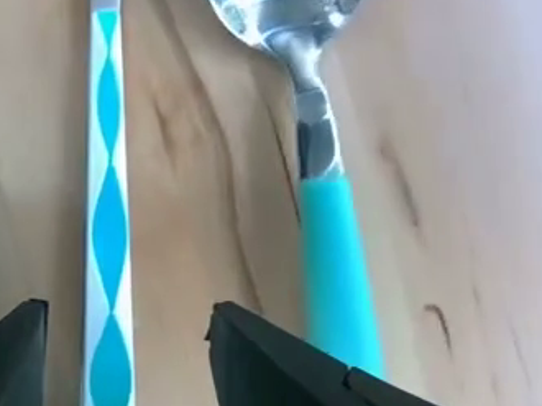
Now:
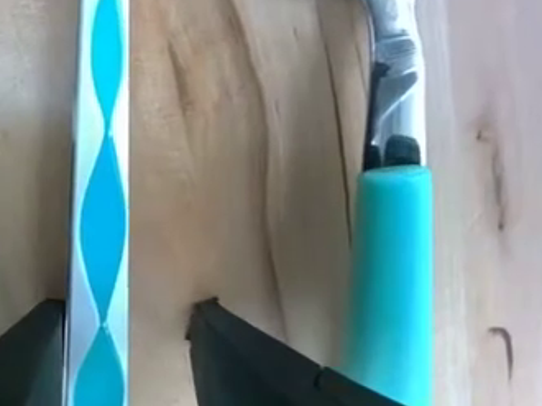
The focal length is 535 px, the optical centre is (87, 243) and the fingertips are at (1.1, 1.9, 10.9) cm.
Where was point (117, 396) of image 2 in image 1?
[126, 384]
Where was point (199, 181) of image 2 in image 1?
[183, 198]
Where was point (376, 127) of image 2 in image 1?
[307, 151]
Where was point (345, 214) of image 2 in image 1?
[296, 217]
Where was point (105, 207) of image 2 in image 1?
[112, 220]
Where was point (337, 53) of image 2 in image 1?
[275, 105]
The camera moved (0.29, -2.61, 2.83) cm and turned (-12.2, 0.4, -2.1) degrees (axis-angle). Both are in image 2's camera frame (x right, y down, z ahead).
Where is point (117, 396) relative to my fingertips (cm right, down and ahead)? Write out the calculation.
Match in image 1: (126, 384)
Lens distortion: small
Without the rotation = (126, 384) rotated by (12.2, -0.4, 2.1) degrees = (118, 268)
Parallax in y = 268 - 396 = -128 px
Pixels from centre = 268 - 243 = 25 px
Depth = (focal length * move down - pixels from centre * move ahead) / parallax = (535 * (-2.61) - 25 * 2.83) / (-128) = (-1396.35 - 70.75) / (-128) = -1467.1 / (-128) = 11.5 cm
Right of the camera = (x - centre x) * depth / focal length = (117 - 87) * 11.5 / 535 = 0.6 cm
Down from the camera = (y - centre y) * depth / focal length = (396 - 243) * 11.5 / 535 = 3.3 cm
Offset = (right, down, depth) - fingertips = (0.6, 3.3, 11.5) - (1.1, 1.9, 10.9) = (-0.5, 1.4, 0.6) cm
Is that point where the fingertips would close? maybe
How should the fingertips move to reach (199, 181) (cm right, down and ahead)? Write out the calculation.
Match in image 1: (183, 198)
Lens distortion: small
Without the rotation = (183, 198) rotated by (12.2, -0.4, 2.1) degrees = (187, 83)
Parallax in y = 83 - 181 = -98 px
Pixels from centre = 83 - 243 = -160 px
Depth = (focal length * move down - pixels from centre * move ahead) / parallax = (535 * (-2.61) - (-160) * 2.83) / (-98) = (-1396.35 - (-452.8)) / (-98) = -943.55 / (-98) = 9.6 cm
Right of the camera = (x - centre x) * depth / focal length = (199 - 87) * 9.6 / 535 = 2.0 cm
Down from the camera = (y - centre y) * depth / focal length = (181 - 243) * 9.6 / 535 = -1.1 cm
Offset = (right, down, depth) - fingertips = (2.0, -1.1, 9.6) - (1.1, 1.9, 10.9) = (0.9, -3.0, -1.3) cm
Is that point where the fingertips would close? no
